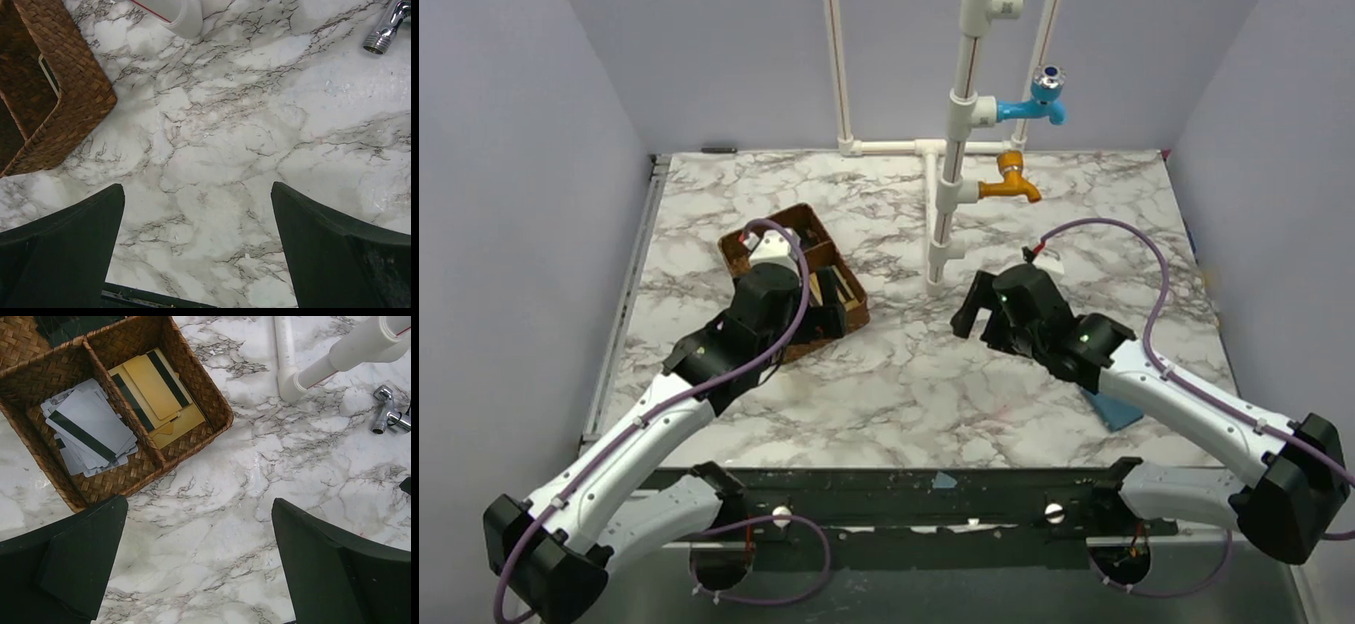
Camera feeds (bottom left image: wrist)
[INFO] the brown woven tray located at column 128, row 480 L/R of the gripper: left
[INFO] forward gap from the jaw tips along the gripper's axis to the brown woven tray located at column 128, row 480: 11 centimetres
